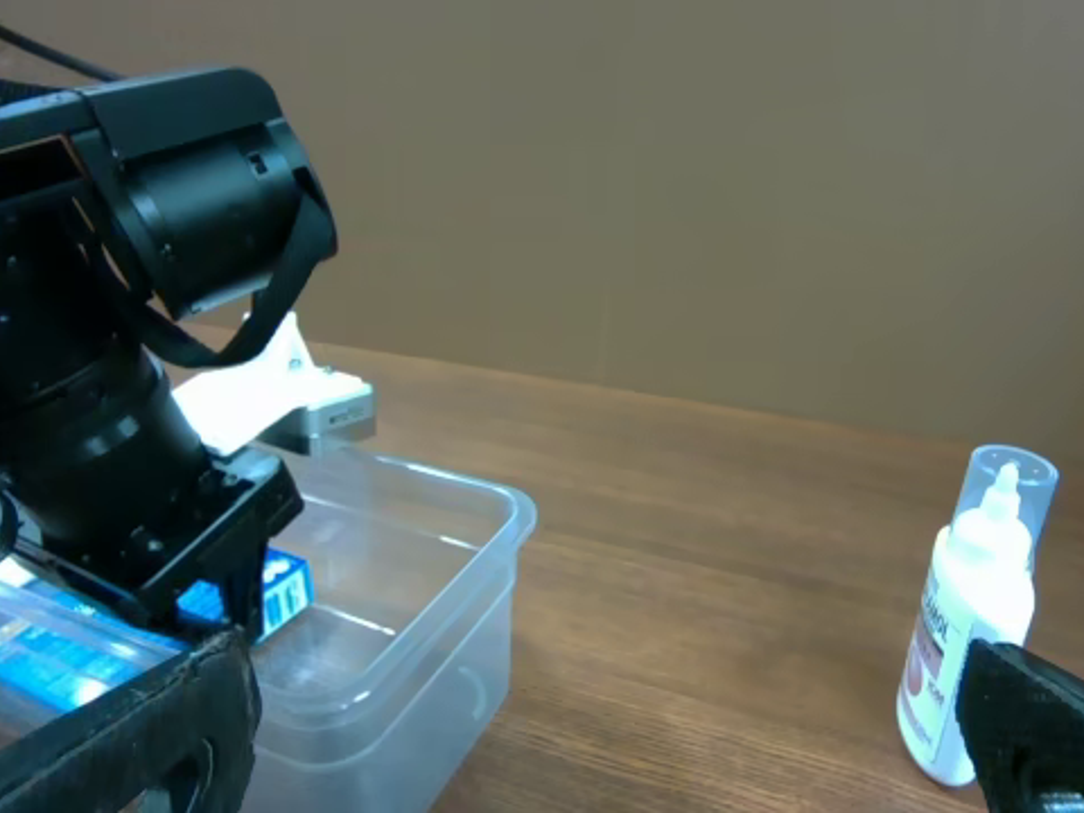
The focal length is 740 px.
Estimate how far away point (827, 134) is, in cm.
53.7
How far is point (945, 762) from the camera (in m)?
0.30
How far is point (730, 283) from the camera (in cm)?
60.3
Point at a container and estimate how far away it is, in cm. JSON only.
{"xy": [380, 669], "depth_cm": 21.7}
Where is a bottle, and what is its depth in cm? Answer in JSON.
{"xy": [978, 599], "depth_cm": 26.6}
